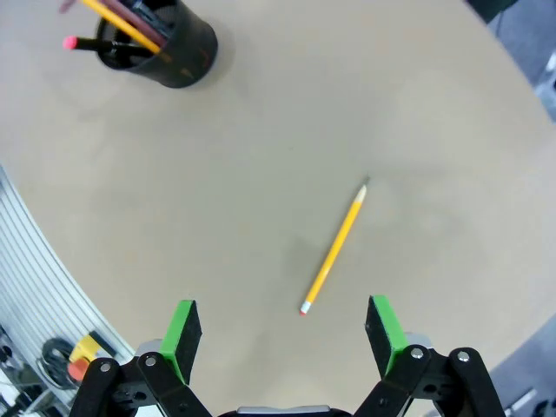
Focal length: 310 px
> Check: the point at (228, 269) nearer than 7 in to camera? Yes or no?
no
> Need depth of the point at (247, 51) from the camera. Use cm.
29.0 cm
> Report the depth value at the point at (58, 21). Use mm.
307 mm
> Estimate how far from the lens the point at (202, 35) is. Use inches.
10.0 in
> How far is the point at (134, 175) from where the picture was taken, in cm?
33.3 cm
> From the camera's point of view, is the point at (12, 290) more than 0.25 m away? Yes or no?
yes
